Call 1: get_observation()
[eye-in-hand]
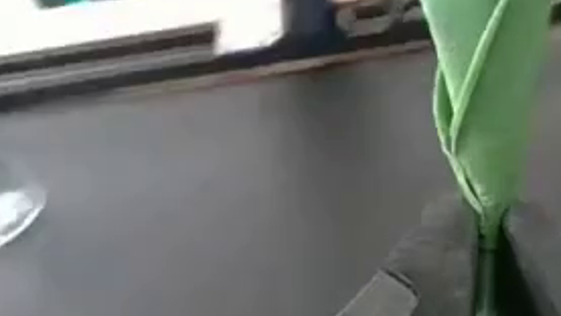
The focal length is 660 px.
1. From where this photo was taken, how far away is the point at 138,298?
The point at 138,298 sits about 0.42 m away.
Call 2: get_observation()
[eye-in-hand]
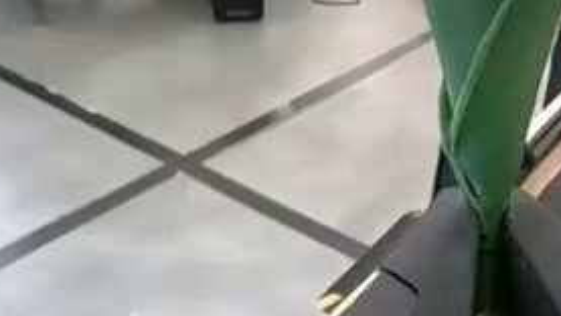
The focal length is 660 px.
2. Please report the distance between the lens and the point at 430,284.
Roughly 0.07 m.
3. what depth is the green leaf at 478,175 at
Looks like 0.09 m.
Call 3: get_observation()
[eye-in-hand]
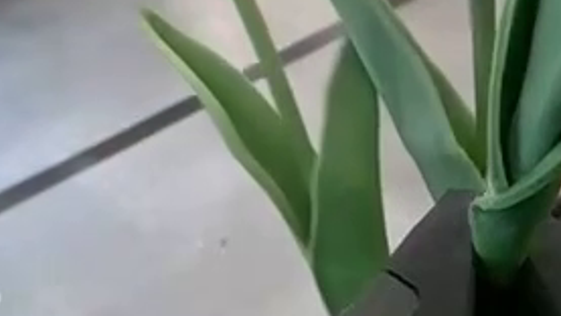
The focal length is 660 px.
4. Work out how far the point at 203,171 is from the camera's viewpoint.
About 1.79 m.
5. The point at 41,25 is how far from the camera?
About 2.46 m.
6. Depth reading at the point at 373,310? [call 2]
Close to 0.07 m.
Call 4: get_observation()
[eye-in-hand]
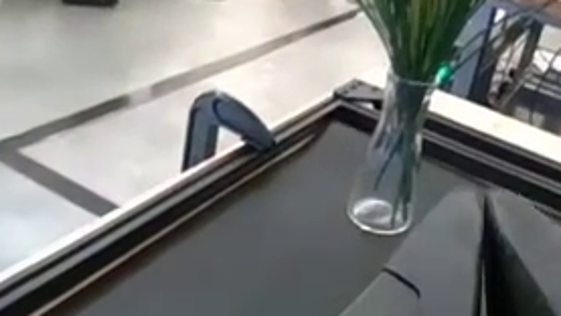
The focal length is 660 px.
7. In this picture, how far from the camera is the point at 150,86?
Depth: 2.84 m.
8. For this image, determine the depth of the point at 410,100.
It's 0.52 m away.
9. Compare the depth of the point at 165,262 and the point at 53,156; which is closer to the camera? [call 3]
The point at 165,262 is the nearer one.
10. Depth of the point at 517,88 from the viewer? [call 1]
Its depth is about 0.09 m.
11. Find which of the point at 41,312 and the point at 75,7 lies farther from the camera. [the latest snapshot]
The point at 75,7 is further away.
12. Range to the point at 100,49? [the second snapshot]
Looks like 3.27 m.
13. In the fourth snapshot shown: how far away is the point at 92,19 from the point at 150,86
My estimate is 0.76 m.
